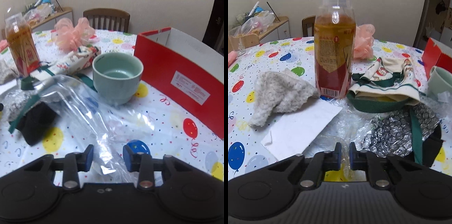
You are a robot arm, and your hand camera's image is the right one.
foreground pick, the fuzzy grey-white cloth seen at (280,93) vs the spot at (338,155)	spot at (338,155)
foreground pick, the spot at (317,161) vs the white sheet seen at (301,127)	spot at (317,161)
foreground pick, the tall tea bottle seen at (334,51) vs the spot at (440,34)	tall tea bottle seen at (334,51)
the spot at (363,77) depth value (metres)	0.264
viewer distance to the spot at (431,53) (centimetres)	32.2
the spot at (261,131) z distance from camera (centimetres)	19.4
